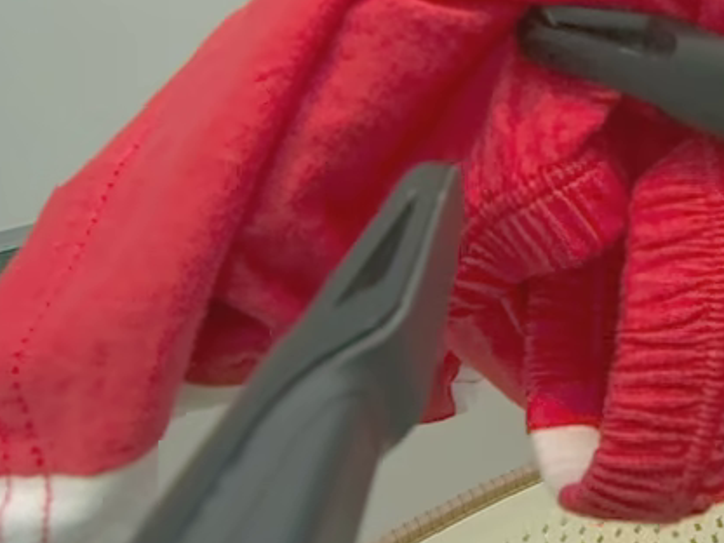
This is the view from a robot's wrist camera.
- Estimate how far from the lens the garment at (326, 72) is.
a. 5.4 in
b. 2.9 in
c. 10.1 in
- a
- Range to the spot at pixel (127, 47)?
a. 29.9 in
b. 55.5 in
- a
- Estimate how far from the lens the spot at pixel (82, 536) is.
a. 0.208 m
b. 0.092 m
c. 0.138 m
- c
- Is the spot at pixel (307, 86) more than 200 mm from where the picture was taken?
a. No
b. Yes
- a
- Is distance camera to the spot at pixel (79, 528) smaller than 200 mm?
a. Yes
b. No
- a
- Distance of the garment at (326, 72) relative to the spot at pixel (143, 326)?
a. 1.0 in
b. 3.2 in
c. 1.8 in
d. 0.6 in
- c
